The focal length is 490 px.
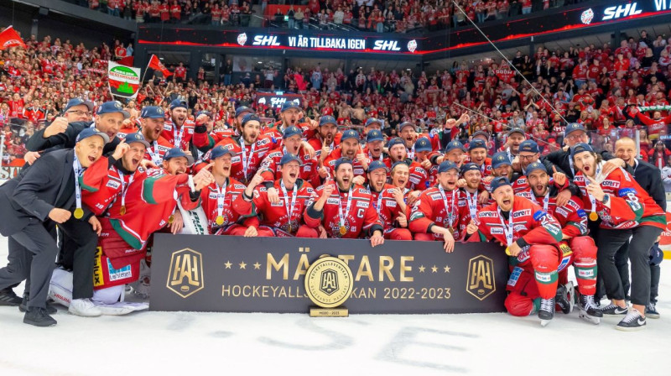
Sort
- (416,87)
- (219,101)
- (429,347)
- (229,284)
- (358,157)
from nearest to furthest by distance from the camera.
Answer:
(429,347), (229,284), (358,157), (219,101), (416,87)

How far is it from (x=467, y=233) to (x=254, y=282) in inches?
94.2

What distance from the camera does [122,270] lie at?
15.5 feet

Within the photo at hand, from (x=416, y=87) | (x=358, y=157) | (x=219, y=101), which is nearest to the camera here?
(x=358, y=157)

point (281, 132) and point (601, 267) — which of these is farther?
point (281, 132)

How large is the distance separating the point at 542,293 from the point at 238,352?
119 inches

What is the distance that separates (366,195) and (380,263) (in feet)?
3.05

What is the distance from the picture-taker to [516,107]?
17734mm

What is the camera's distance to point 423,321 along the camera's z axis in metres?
4.66

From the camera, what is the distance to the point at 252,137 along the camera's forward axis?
625 cm

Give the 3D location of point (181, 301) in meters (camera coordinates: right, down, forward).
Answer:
(-1.45, 1.07, 4.61)

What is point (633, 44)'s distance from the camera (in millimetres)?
17281

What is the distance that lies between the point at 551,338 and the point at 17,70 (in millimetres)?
19039

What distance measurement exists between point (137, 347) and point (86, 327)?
2.46 feet

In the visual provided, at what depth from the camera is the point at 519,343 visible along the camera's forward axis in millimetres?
4070

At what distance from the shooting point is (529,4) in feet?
66.7

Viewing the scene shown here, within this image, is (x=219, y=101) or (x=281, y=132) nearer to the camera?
(x=281, y=132)

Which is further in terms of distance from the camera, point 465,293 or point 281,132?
point 281,132

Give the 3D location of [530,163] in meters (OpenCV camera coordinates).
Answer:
(2.37, -0.30, 5.93)

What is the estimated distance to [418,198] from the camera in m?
5.87

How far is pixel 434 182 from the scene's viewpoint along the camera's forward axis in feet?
21.2

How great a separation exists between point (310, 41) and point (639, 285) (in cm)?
2091

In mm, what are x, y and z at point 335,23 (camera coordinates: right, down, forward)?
(-20, -7963, 23688)
